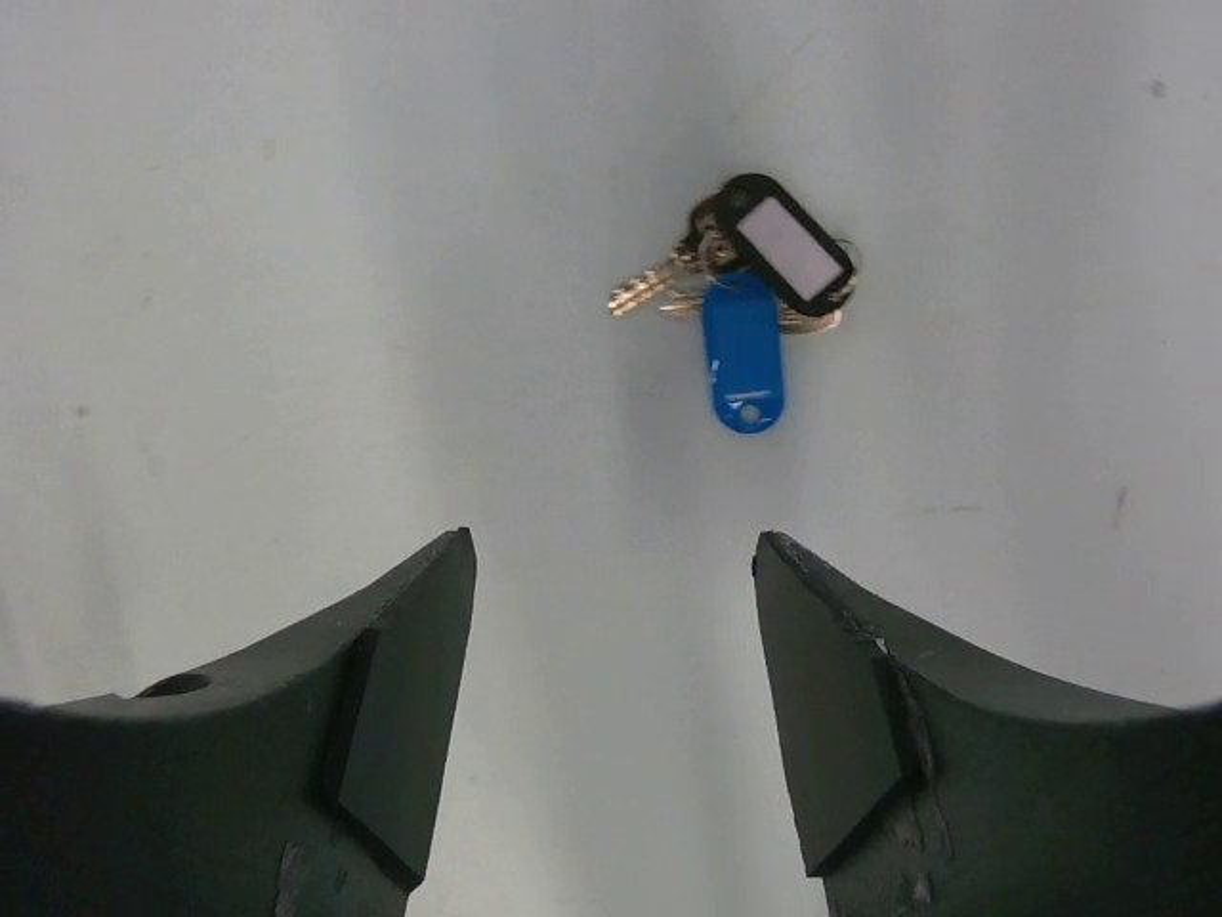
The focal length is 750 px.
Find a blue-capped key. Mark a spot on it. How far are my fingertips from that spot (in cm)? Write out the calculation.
Where the fingertips would meet: pixel (613, 547), depth ≈ 14.9 cm
Blue-capped key: pixel (739, 316), depth ≈ 22.1 cm
Forward = object depth - fingertip depth = 22.1 - 14.9 = 7.2 cm
Right of the fingertips ≈ 3.7 cm
Down from the fingertips ≈ -6.0 cm
Distance = √(forward² + right² + down²) = √(7.2² + 3.7² + (-6.0)²) = 10.1 cm
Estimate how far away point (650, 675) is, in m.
0.261
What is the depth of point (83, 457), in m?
0.298
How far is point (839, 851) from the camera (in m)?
0.094
